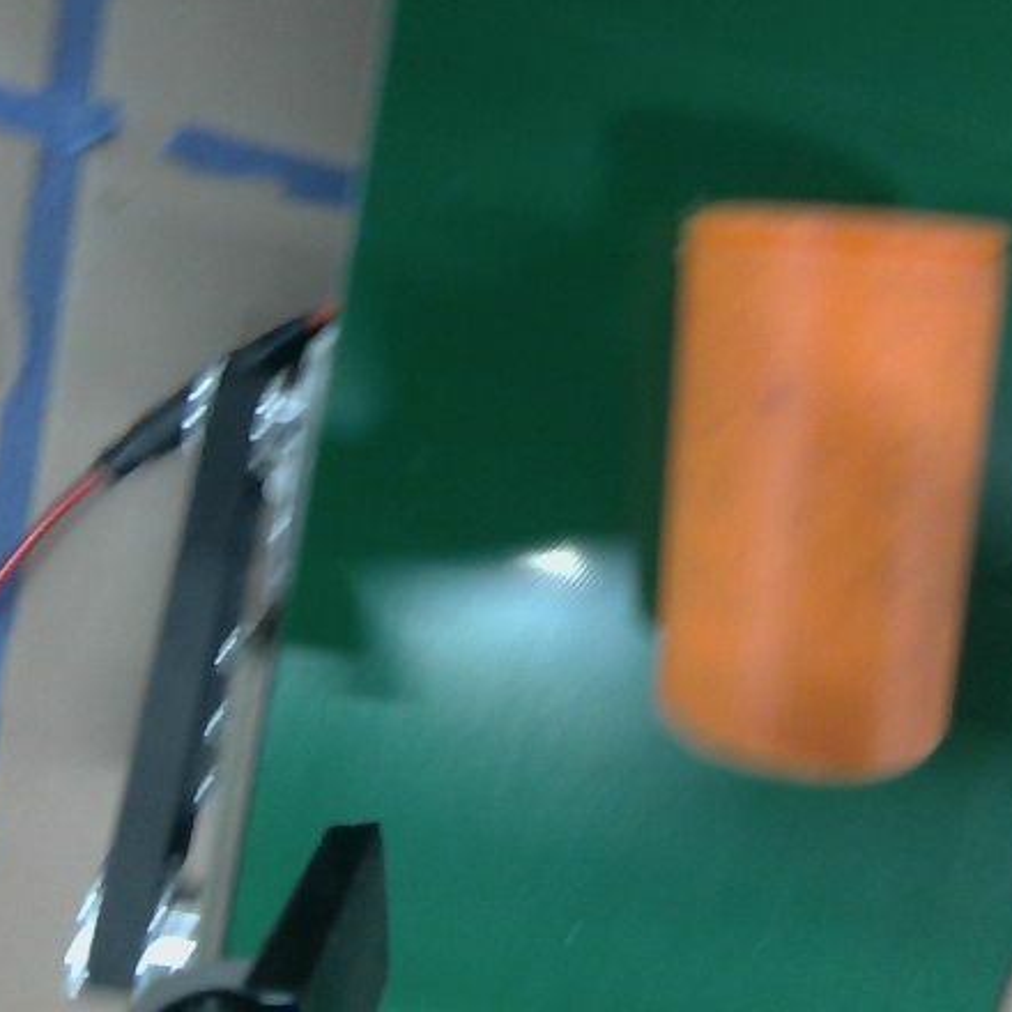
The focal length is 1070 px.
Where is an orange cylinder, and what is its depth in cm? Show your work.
Location: (824, 495)
Edge pixels: (664, 482), (979, 505)
Span in the image = sqrt((979 - 664)^2 + (505 - 482)^2) = 316 px
Physical span: about 5.0 cm
Distance = focal length * physical span / span in the image = 1070 * 5.0 / 316 = 16.9 cm
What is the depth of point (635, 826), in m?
0.20
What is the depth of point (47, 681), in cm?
25.6
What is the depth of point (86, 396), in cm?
24.3
